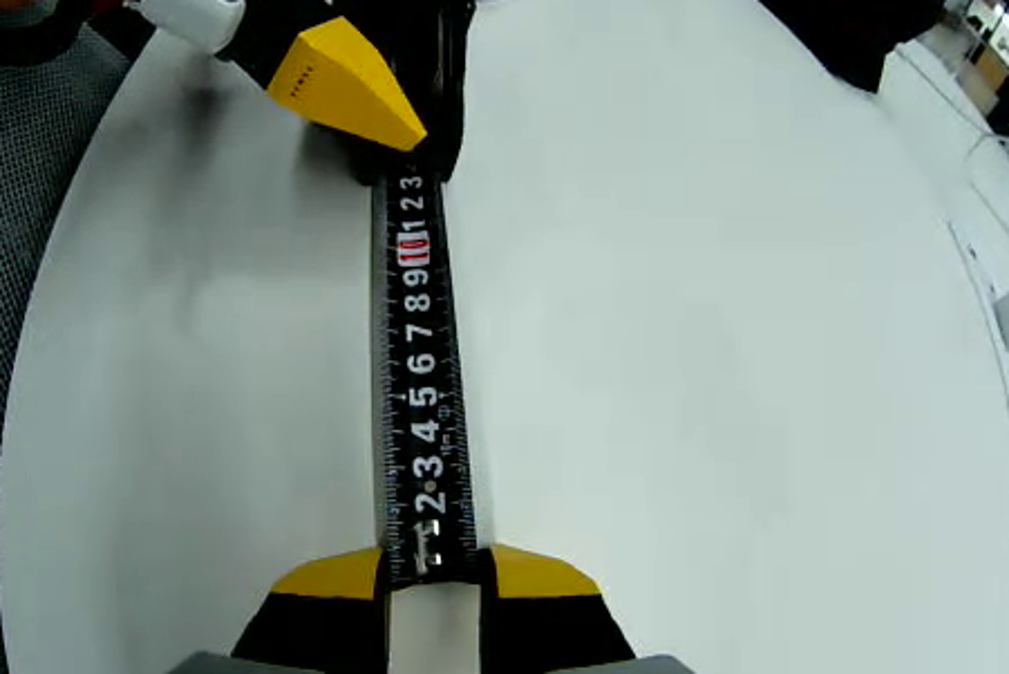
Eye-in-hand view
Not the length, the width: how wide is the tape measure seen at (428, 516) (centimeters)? around 2.3 cm
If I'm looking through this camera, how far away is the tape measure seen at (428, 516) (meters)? around 0.109 m
